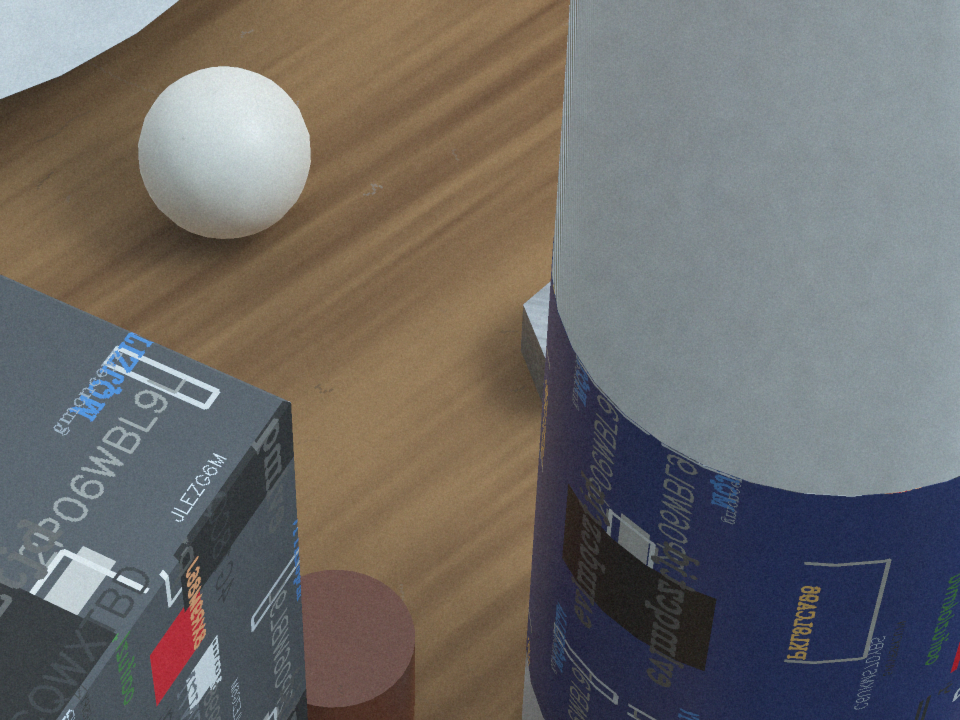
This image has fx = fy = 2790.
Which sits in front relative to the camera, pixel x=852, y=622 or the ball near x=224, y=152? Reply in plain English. Of pixel x=852, y=622 and the ball near x=224, y=152, the one in front from the camera's view is pixel x=852, y=622.
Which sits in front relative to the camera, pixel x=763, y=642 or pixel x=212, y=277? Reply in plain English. Of pixel x=763, y=642 and pixel x=212, y=277, the one in front from the camera's view is pixel x=763, y=642.
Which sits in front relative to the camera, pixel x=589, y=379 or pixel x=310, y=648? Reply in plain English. Of pixel x=589, y=379 and pixel x=310, y=648, the one in front from the camera's view is pixel x=589, y=379.
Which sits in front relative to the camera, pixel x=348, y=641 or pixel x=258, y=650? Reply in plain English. Of pixel x=348, y=641 and pixel x=258, y=650, the one in front from the camera's view is pixel x=258, y=650.
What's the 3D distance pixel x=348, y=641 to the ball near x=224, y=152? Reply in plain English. Straight-line distance, pixel x=348, y=641 to the ball near x=224, y=152: 5.6 inches.
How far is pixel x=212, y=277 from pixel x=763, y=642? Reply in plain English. Measured in 3D, the distance from pixel x=212, y=277 to pixel x=763, y=642 is 8.9 inches.
